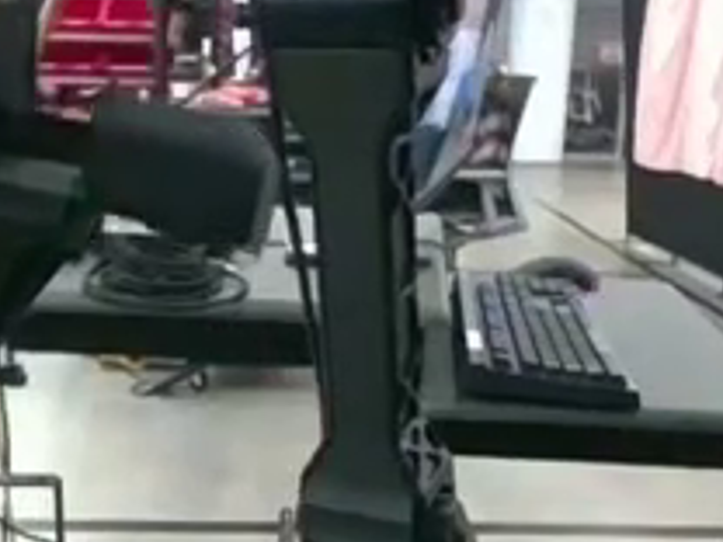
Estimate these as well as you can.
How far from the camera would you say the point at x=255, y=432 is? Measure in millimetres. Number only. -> 3420
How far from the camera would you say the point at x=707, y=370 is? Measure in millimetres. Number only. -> 1123
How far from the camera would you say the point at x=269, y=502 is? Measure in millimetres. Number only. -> 2908
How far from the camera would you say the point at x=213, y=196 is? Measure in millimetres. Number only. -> 255
